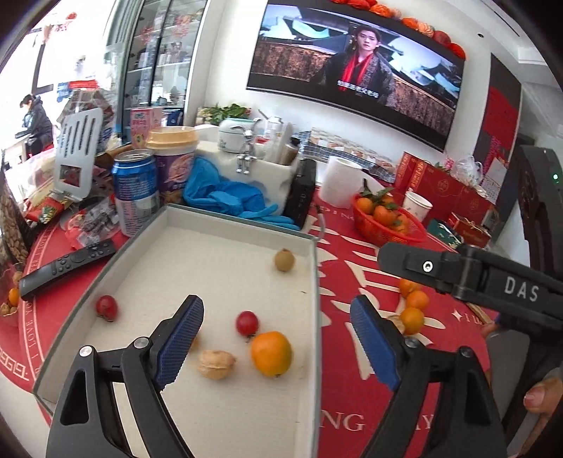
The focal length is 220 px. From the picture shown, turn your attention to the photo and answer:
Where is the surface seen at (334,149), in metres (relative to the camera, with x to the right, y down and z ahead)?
(0.424, -0.666, 1.445)

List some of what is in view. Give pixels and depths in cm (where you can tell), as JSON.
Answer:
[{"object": "grey tray", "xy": [315, 282], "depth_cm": 21.5}, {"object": "round brown fruit", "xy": [283, 259], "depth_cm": 25.2}, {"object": "papery husked fruit", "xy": [215, 364], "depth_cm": 13.5}, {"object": "remote", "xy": [66, 266]}]

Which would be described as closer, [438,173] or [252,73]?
[438,173]

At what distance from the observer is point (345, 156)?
1.47 meters

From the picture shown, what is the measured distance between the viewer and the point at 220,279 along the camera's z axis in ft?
0.77

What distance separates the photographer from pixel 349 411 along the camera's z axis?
0.451 feet

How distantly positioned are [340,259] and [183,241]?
0.23 meters

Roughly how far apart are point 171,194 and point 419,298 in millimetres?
371

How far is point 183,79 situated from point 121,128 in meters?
0.96

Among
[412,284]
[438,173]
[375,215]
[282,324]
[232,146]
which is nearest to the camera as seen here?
[282,324]

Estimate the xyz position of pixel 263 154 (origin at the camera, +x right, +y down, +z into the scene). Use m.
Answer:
(-0.019, -0.127, 0.301)

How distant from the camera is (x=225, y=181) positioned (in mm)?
318

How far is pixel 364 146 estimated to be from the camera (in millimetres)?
1671

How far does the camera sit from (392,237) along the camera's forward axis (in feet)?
1.07

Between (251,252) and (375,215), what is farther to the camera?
(375,215)

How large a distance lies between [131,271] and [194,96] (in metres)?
1.97

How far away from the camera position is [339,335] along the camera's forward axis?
0.678 ft

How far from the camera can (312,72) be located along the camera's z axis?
1.36 meters
